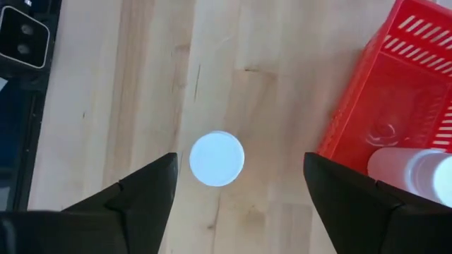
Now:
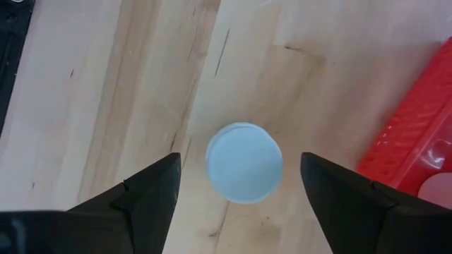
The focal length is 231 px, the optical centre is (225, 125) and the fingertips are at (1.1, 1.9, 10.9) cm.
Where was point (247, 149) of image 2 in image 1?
[217, 148]
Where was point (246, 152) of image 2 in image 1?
[217, 150]
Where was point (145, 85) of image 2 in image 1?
[141, 115]
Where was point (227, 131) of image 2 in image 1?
[202, 138]
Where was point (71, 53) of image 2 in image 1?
[82, 100]
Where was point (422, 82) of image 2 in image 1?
[353, 80]
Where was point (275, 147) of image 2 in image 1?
[238, 147]
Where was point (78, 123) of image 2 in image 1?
[92, 154]
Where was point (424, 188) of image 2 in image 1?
[370, 162]
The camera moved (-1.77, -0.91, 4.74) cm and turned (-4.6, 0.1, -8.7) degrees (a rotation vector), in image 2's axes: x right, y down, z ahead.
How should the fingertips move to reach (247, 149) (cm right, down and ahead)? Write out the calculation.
Same point in image 1: (217, 148)
Lens distortion: small
Corrected for the turn = (217, 148) rotated by (4.6, -0.1, 8.7) degrees = (215, 128)
Disparity in x = 215 - 247 = -32 px
Pixels from centre = 215 - 225 = -10 px
Depth = (focal length · move right - pixels from centre · move ahead) / disparity = (231 · (-1.77) - (-10) · 4.74) / (-32) = (-408.87 - (-47.4)) / (-32) = -361.47 / (-32) = 11.3 cm
Right of the camera = (x - centre x) · depth / focal length = (247 - 225) · 11.3 / 231 = 1.1 cm
Down from the camera = (y - centre y) · depth / focal length = (149 - 125) · 11.3 / 231 = 1.2 cm
From the fingertips = (right, down, depth) - fingertips = (1.1, 1.2, 11.3) - (1.1, 1.9, 10.9) = (0.0, -0.7, 0.4) cm
If I closed now, would that point be between the fingertips? maybe
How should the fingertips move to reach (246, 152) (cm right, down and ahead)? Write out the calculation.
Same point in image 1: (217, 150)
Lens distortion: small
Corrected for the turn = (217, 150) rotated by (4.6, -0.1, 8.7) degrees = (214, 130)
Disparity in x = 214 - 246 = -32 px
Pixels from centre = 214 - 225 = -11 px
Depth = (focal length · move right - pixels from centre · move ahead) / disparity = (231 · (-1.77) - (-11) · 4.74) / (-32) = (-408.87 - (-52.14)) / (-32) = -356.73 / (-32) = 11.1 cm
Right of the camera = (x - centre x) · depth / focal length = (246 - 225) · 11.1 / 231 = 1.0 cm
Down from the camera = (y - centre y) · depth / focal length = (152 - 125) · 11.1 / 231 = 1.3 cm
From the fingertips = (right, down, depth) - fingertips = (1.0, 1.3, 11.1) - (1.1, 1.9, 10.9) = (-0.1, -0.6, 0.2) cm
If I closed now, would that point be between the fingertips? yes
